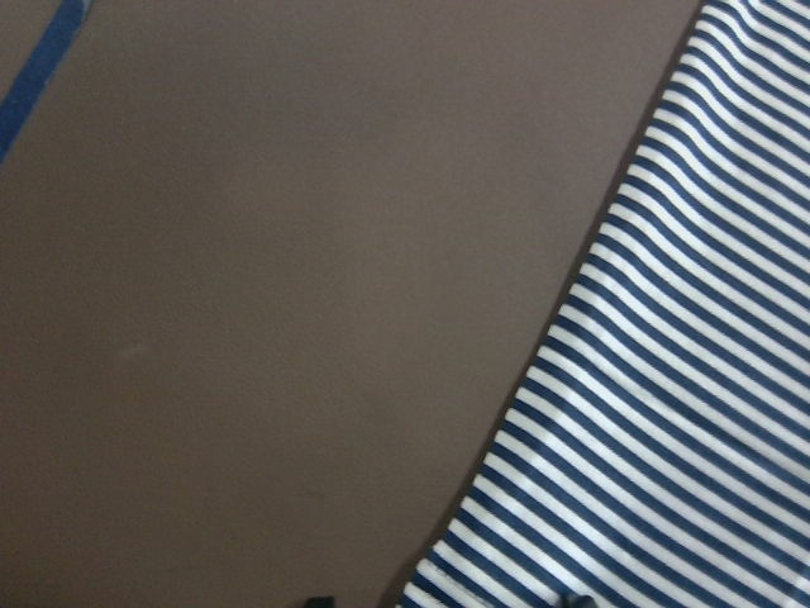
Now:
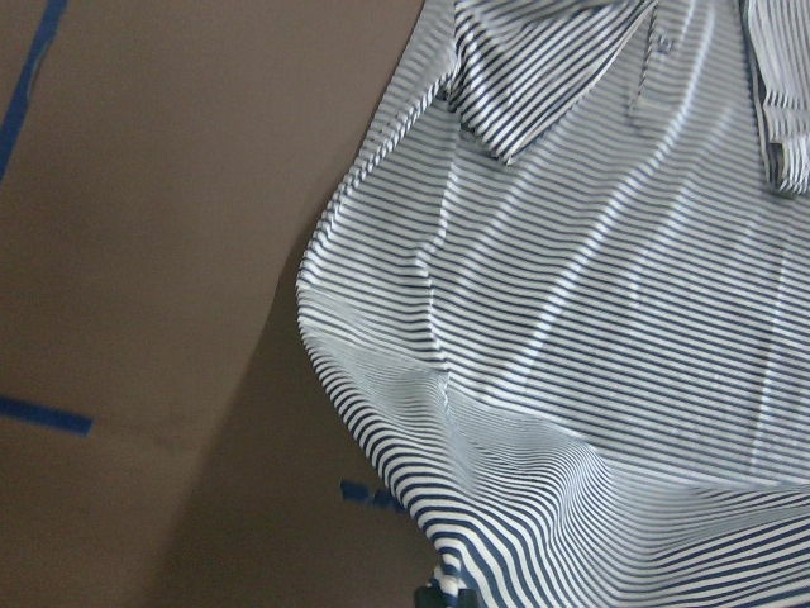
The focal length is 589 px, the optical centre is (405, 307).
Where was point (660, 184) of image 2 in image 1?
out of view
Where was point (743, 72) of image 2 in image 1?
out of view
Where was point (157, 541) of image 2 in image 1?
out of view
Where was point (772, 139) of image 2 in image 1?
out of view
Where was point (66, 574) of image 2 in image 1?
out of view
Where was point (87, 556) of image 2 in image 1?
out of view
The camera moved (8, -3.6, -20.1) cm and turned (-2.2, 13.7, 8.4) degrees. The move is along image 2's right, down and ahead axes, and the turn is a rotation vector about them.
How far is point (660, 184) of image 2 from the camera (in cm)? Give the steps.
Same point in image 1: out of view, so can't triangulate
Depth by eye ≈ 44.2 cm
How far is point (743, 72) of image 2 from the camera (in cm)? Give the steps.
Same point in image 1: out of view, so can't triangulate
Depth by eye ≈ 46.7 cm
